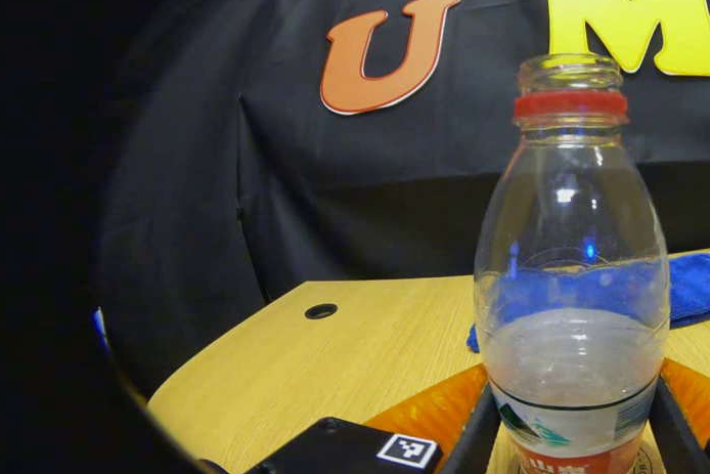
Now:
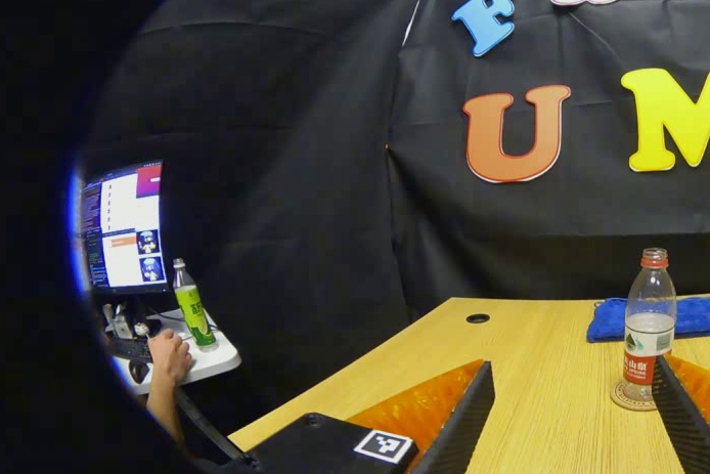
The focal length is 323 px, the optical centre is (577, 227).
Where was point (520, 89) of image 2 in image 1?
[398, 3]
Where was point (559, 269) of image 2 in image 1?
[437, 232]
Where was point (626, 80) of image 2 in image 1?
out of view
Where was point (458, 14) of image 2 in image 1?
out of view
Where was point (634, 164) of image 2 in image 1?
[543, 69]
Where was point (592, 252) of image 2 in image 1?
[482, 201]
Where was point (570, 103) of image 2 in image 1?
[459, 9]
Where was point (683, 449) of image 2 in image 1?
on the gripper
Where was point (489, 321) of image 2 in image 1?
[334, 316]
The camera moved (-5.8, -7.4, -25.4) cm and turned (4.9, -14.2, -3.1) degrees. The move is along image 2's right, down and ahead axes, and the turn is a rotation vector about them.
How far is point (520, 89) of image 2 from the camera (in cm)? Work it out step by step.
Same point in image 1: (398, 3)
Lens distortion: too large to triangulate
Depth ≈ 80.3 cm
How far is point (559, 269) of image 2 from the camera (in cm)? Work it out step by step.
Same point in image 1: (437, 232)
Lens distortion: too large to triangulate
Depth ≈ 79.0 cm
